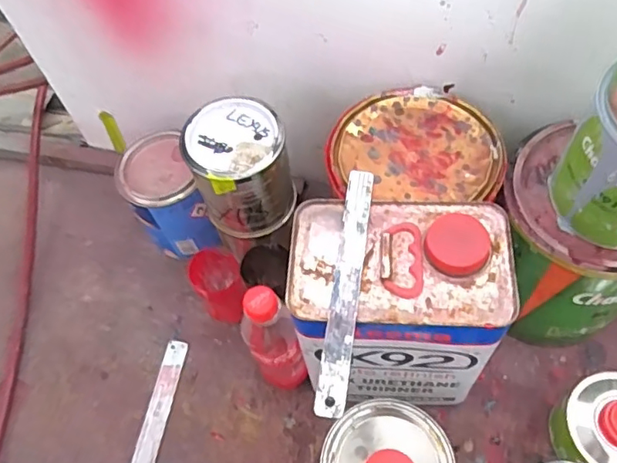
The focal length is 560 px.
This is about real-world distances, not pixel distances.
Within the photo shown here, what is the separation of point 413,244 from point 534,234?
13.4 cm

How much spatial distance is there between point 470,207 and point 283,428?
1.073 feet

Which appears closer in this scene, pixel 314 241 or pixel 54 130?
pixel 314 241

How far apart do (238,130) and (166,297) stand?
0.837 ft

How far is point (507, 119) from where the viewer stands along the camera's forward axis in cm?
58.7

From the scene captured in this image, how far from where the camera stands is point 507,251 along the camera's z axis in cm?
42.6

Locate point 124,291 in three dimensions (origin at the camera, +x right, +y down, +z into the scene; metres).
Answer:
(-0.234, 0.076, 0.709)

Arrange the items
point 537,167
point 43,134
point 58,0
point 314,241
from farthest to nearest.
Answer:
point 43,134
point 58,0
point 537,167
point 314,241

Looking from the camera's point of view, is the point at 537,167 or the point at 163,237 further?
the point at 163,237

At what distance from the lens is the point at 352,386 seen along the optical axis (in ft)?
1.802

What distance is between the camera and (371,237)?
44.2 centimetres

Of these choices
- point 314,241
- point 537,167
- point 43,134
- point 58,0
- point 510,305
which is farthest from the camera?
point 43,134

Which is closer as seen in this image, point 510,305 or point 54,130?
point 510,305

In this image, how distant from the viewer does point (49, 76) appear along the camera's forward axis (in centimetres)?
69.8

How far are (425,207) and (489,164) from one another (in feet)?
0.355

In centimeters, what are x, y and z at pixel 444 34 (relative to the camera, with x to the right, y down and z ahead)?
(12.7, -18.3, 51.9)

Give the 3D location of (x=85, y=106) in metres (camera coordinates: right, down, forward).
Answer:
(-0.297, -0.166, 0.743)

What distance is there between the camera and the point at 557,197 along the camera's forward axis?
505 millimetres

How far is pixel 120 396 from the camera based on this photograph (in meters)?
0.647

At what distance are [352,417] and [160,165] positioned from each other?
0.368 metres

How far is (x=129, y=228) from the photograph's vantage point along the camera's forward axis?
779 millimetres

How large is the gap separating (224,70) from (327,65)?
0.396 feet

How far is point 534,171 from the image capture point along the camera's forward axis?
531 mm
